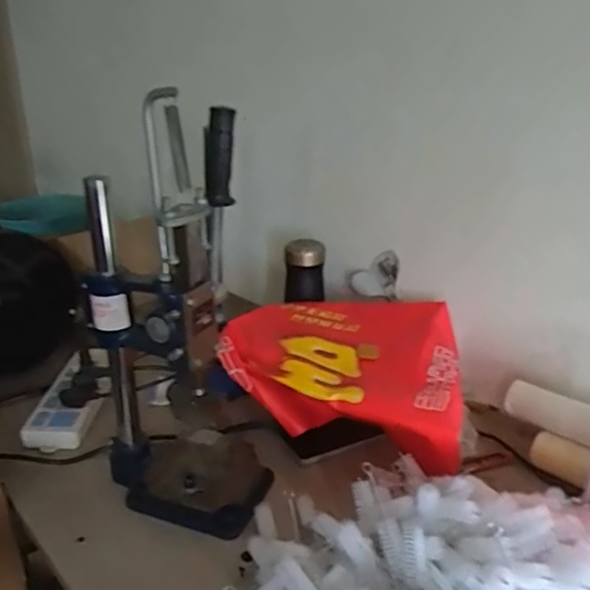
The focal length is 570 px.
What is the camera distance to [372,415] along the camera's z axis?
688 mm

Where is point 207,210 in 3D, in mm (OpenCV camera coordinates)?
(-91, -88, 597)

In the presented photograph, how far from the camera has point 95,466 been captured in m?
0.75

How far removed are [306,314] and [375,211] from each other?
225 mm

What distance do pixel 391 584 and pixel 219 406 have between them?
0.47 meters

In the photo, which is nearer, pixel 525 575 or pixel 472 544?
pixel 525 575

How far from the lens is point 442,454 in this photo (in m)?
0.66

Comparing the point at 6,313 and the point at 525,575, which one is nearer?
the point at 525,575

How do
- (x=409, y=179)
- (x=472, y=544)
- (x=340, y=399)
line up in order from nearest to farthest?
(x=472, y=544) → (x=340, y=399) → (x=409, y=179)

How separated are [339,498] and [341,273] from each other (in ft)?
1.49

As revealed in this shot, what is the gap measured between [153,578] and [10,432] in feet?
1.23

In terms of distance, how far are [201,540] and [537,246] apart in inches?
23.36

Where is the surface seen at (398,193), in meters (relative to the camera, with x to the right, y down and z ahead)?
(0.171, -0.167, 0.949)

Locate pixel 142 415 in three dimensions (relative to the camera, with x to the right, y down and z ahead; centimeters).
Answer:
(-23.8, 18.8, 89.7)

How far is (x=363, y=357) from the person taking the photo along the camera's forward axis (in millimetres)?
810

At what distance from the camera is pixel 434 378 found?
732mm

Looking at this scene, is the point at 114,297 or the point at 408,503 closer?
the point at 408,503

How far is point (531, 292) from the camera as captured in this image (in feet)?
2.73

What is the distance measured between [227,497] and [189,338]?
197 mm

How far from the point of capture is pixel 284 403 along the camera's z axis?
807 mm

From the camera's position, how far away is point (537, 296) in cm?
82.4

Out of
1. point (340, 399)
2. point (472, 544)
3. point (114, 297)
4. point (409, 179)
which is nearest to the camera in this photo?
point (472, 544)

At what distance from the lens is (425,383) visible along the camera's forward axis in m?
0.72
